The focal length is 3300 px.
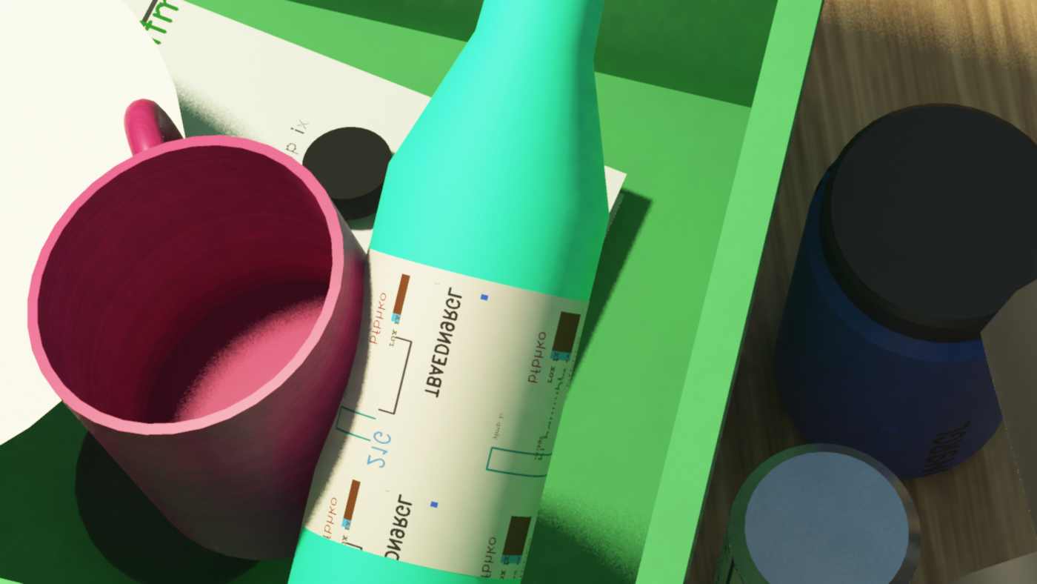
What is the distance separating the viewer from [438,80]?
1099mm

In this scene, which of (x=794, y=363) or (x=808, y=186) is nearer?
(x=794, y=363)

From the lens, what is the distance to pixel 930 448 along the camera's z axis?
1.021 m

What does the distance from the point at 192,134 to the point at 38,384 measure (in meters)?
0.171

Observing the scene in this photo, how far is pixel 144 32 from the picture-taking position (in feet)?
3.206

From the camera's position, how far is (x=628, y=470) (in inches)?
41.23

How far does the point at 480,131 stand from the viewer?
847 mm

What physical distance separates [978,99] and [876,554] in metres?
0.251

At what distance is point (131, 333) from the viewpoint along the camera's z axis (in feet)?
3.023

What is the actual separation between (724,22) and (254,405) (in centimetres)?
27.5

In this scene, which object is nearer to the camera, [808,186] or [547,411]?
[547,411]

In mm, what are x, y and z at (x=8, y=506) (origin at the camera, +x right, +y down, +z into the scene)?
(-160, 67, 1038)

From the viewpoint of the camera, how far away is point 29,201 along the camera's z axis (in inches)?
38.00

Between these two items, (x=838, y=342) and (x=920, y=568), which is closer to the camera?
(x=838, y=342)

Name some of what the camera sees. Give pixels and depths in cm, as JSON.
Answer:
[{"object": "jar", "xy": [908, 286], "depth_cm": 93.9}]

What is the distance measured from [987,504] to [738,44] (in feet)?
0.548

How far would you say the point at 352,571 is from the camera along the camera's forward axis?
84.9 cm

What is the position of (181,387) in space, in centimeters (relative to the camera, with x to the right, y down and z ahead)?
(-9.6, 2.7, 93.7)
